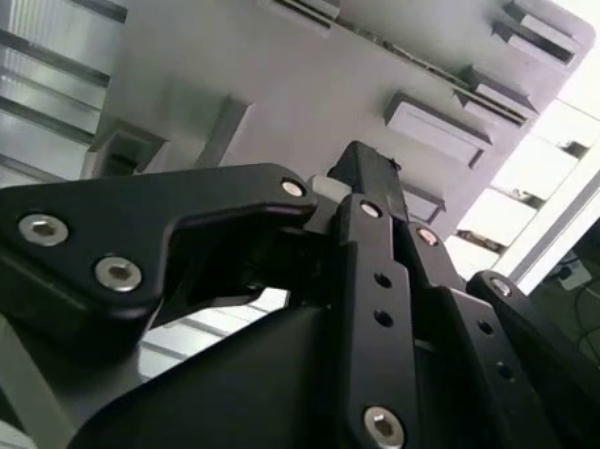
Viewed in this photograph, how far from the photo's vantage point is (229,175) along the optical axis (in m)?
0.110

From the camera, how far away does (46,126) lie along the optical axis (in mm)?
311

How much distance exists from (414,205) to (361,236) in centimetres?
19.9

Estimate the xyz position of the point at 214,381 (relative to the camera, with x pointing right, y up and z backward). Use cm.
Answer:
(-1.1, -2.1, -7.1)

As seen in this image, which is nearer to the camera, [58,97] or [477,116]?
[477,116]

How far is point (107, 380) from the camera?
7.3cm

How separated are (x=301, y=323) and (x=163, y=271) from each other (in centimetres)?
2.4

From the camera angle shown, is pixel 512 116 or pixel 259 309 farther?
pixel 259 309

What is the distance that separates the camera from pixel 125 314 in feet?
0.231

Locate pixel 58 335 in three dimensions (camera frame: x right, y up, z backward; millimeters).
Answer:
(-32, -15, -72)

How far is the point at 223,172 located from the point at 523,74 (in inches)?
8.24

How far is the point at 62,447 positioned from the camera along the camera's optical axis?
0.067 metres

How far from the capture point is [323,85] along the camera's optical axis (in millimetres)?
273

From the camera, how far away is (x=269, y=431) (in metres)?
0.067

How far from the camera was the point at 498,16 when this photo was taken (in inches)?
9.65

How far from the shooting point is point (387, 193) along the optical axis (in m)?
0.141

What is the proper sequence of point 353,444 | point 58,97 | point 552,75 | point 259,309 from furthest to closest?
point 259,309
point 58,97
point 552,75
point 353,444

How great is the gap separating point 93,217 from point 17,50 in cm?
25.5

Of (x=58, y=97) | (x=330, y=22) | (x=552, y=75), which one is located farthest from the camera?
(x=58, y=97)

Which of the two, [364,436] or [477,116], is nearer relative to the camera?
[364,436]

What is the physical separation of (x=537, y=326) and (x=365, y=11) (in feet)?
0.622

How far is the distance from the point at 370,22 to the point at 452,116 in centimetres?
6.7

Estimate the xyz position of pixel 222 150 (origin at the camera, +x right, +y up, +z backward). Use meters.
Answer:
(-0.035, 0.034, -0.241)
